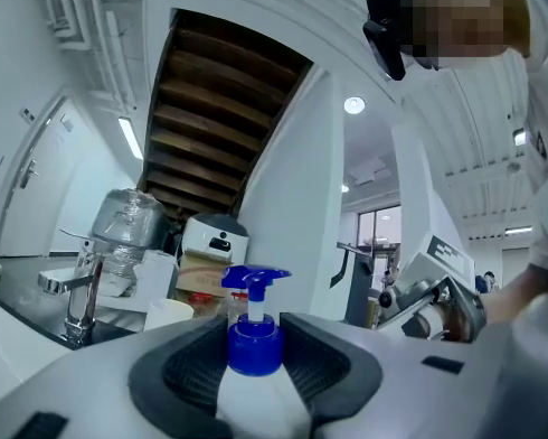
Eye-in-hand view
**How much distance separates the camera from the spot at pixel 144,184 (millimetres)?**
1796 mm

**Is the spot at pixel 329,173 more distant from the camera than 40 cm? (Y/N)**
Y

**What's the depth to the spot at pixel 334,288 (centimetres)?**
107.3 cm

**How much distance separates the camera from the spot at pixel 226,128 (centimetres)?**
161.8 cm

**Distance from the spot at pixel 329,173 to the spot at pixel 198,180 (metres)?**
1.734 m

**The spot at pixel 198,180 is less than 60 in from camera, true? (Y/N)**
N

